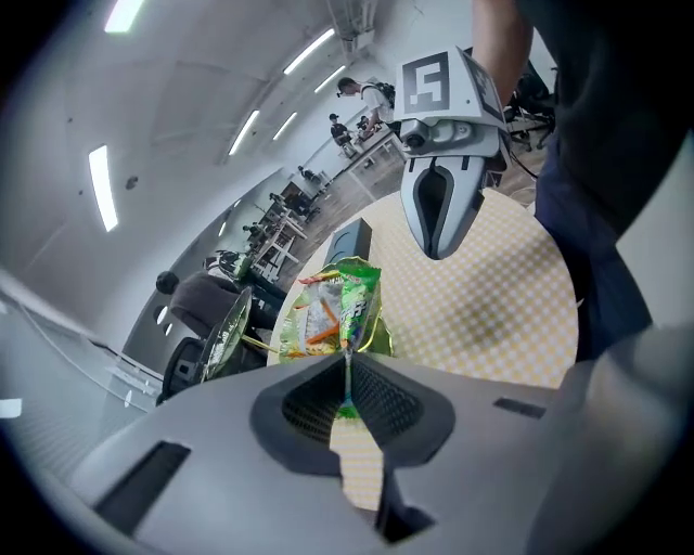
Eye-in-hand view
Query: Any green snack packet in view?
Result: yes
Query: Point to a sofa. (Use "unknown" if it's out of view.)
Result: unknown
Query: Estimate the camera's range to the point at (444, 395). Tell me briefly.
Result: The estimated depth of the point at (444, 395) from the camera is 0.05 m.
